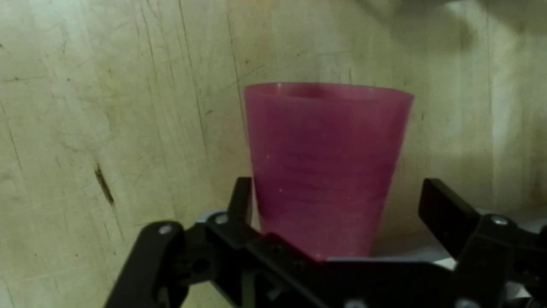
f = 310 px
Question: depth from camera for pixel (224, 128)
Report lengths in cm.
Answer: Roughly 18 centimeters from the viewpoint.

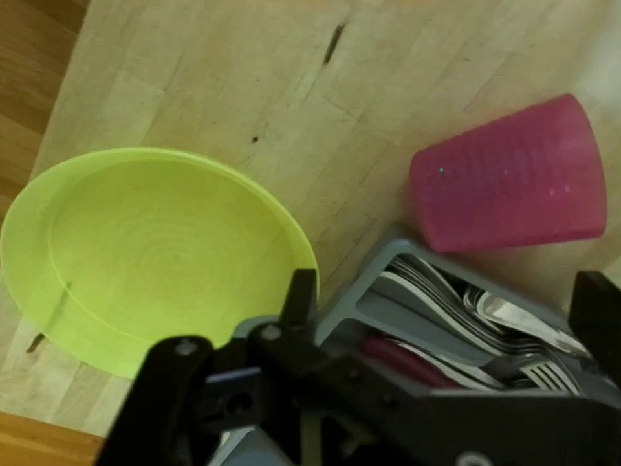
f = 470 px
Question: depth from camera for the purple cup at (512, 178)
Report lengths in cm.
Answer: Roughly 19 centimeters from the viewpoint.

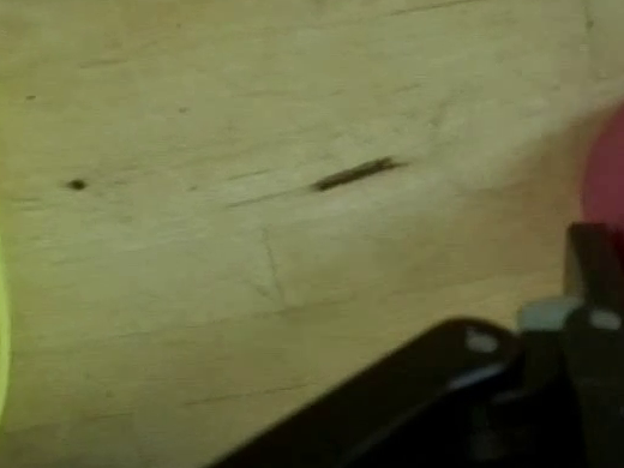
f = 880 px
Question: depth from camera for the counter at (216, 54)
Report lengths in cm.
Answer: Roughly 21 centimeters from the viewpoint.

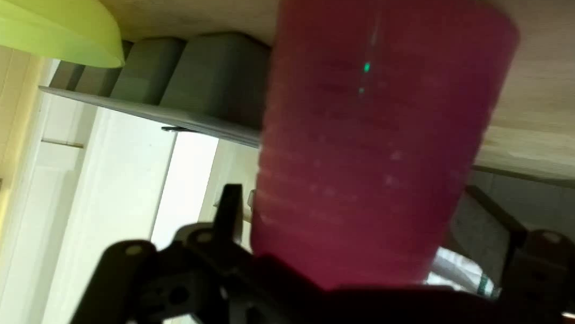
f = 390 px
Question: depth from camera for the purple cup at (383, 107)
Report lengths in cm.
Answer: Roughly 10 centimeters from the viewpoint.

